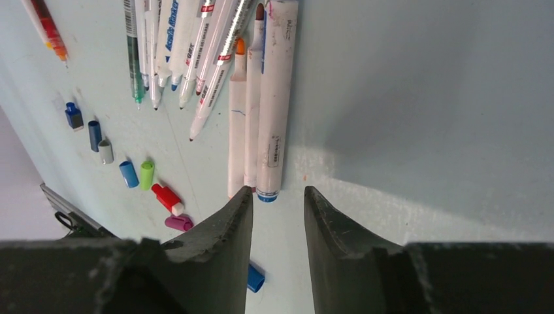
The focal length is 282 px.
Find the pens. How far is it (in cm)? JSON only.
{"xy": [278, 98], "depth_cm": 14.0}
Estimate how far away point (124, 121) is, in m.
0.279
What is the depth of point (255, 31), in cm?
13.5
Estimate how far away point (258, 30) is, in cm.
13.4
